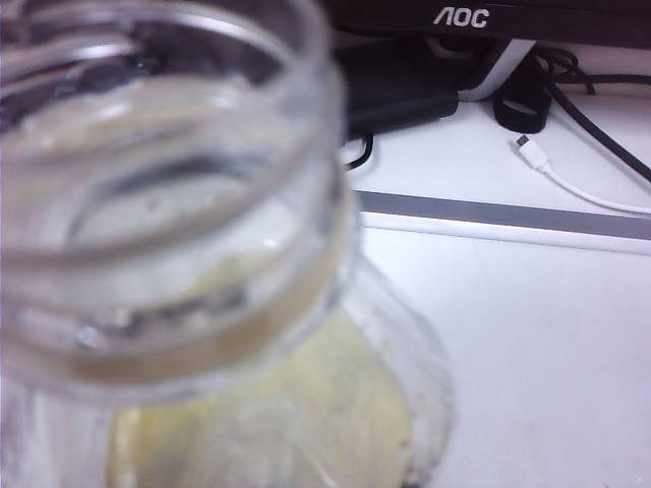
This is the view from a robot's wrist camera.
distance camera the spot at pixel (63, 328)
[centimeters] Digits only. 18.7
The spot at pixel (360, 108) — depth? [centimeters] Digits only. 25.6
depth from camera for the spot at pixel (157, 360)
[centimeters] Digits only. 18.0
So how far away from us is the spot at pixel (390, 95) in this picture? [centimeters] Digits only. 26.1
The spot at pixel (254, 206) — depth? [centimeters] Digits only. 23.1
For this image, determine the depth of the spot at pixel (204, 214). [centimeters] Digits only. 22.7
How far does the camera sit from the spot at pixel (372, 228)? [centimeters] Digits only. 23.5
